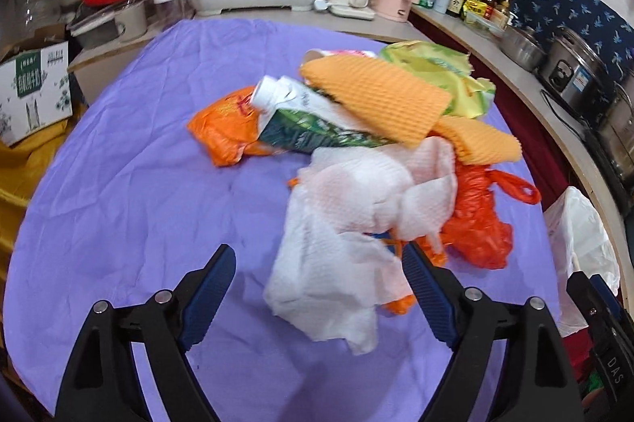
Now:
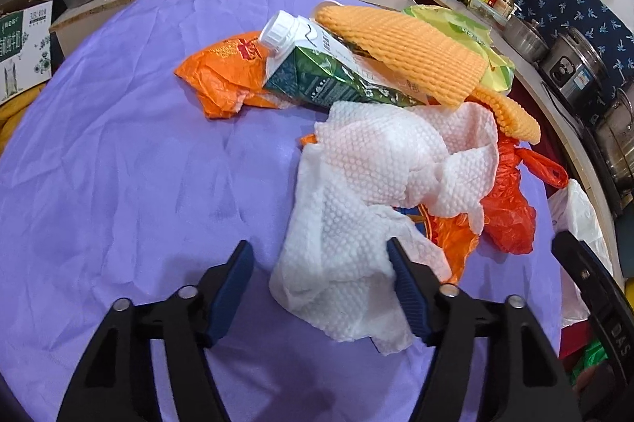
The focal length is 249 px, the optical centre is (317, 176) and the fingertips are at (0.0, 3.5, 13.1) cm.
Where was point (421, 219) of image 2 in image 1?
[392, 242]
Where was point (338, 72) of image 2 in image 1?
[314, 125]
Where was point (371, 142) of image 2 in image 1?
[342, 182]
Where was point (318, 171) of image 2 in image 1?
[303, 207]
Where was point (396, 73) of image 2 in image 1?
[364, 119]
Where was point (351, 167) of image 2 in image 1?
[326, 203]
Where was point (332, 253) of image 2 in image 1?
[311, 272]
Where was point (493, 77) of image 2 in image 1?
[468, 103]
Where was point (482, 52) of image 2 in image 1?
[456, 82]
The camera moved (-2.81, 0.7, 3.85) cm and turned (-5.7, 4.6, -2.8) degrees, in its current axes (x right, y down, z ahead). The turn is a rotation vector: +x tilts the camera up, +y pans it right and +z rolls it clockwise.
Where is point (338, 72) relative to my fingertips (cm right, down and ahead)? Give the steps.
In image 1: (314, 125)
Lens distortion: small
With the camera's turn undone = (314, 125) rotated by (5.7, -4.6, 2.8) degrees = (297, 98)
Shift in x = 297 - 338 = -41 px
Pixels from centre = 297 - 317 = -20 px
Depth = (focal length * move right - pixels from centre * move ahead) / shift = (249 * (-2.81) - (-20) * 3.85) / (-41) = (-699.69 - (-77)) / (-41) = -622.69 / (-41) = 15.2 cm
Right of the camera: about 1.4 cm
Down from the camera: about -6.8 cm
Offset = (right, down, depth) - fingertips = (1.4, -6.8, 15.2) - (0.0, 3.5, 13.1) = (1.4, -10.3, 2.1) cm
Between the fingers? no
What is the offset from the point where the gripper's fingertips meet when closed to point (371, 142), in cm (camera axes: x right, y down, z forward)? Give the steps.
In image 1: (342, 182)
Lens distortion: small
With the camera's turn undone = (342, 182) rotated by (5.7, -4.6, 2.8) degrees = (322, 158)
Shift in x = 322 - 371 = -49 px
Pixels from centre = 322 - 317 = 5 px
Depth = (focal length * move right - pixels from centre * move ahead) / shift = (249 * (-2.81) - 5 * 3.85) / (-49) = (-699.69 - 19.25) / (-49) = -718.94 / (-49) = 14.7 cm
Right of the camera = (x - centre x) * depth / focal length = (371 - 317) * 14.7 / 249 = 3.2 cm
Down from the camera = (y - centre y) * depth / focal length = (142 - 176) * 14.7 / 249 = -2.0 cm
Offset = (right, down, depth) - fingertips = (3.2, -2.0, 14.7) - (0.0, 3.5, 13.1) = (3.2, -5.5, 1.6) cm
Between the fingers? no
